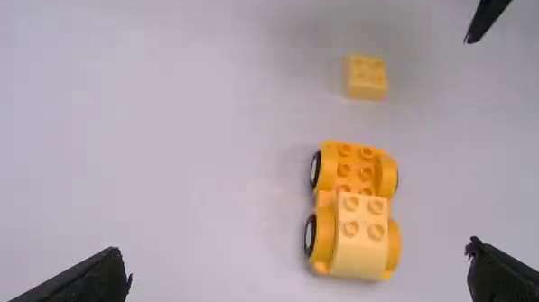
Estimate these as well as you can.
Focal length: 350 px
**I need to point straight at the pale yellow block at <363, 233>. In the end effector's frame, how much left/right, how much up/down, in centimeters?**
right 4.0 centimetres and down 7.5 centimetres

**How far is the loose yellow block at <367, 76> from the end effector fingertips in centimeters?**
about 24.0 centimetres

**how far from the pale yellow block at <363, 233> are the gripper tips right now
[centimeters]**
about 13.0 centimetres

